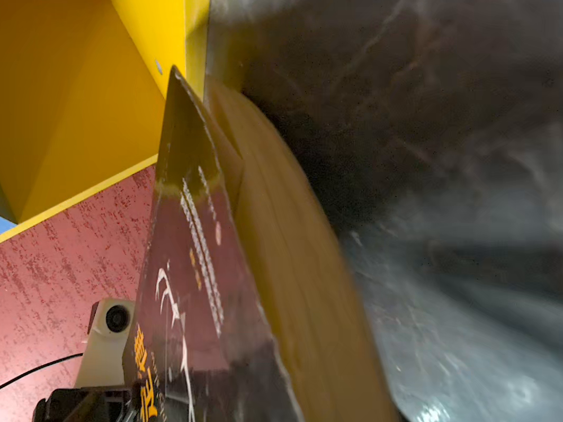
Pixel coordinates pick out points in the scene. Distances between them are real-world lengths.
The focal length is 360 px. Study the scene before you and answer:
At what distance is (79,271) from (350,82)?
65.6 cm

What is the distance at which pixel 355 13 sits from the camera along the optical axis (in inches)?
3.37

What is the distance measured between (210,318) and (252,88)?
0.09m

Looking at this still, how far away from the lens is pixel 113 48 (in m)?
0.24

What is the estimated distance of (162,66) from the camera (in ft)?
0.69

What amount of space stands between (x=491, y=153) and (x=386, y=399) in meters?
0.05

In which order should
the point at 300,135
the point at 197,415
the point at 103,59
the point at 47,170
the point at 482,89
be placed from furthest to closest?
the point at 103,59 → the point at 47,170 → the point at 300,135 → the point at 197,415 → the point at 482,89

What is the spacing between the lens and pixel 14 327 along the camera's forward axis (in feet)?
1.87

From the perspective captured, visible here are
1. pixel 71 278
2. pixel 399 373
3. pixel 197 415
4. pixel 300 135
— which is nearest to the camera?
pixel 197 415

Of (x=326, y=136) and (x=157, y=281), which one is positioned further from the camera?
(x=157, y=281)

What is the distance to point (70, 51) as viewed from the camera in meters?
0.23

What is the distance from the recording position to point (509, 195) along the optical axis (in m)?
0.08

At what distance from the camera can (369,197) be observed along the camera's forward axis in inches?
4.54

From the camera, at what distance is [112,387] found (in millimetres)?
264

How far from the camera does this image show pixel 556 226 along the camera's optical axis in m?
0.07

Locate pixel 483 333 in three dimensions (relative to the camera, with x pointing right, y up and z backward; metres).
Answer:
(0.051, -0.029, -0.101)

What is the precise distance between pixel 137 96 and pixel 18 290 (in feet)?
1.72

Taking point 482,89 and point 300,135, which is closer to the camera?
point 482,89

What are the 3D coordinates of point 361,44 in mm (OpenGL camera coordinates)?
(18, 37, -89)

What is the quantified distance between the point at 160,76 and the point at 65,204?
0.333ft

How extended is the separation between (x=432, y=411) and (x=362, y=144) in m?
0.10

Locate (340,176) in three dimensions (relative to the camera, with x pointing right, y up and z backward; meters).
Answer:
(0.019, 0.011, -0.124)

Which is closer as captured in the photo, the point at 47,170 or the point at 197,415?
the point at 197,415
